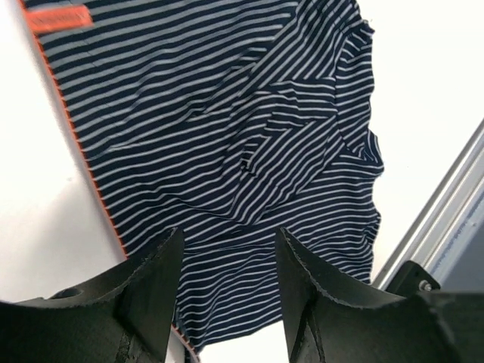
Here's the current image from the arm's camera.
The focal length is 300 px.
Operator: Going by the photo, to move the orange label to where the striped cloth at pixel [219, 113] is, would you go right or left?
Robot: right
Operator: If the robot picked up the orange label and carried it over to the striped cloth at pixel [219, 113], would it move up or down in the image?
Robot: down
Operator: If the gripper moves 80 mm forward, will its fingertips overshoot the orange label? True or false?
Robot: false
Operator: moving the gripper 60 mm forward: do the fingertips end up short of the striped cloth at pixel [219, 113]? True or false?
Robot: true
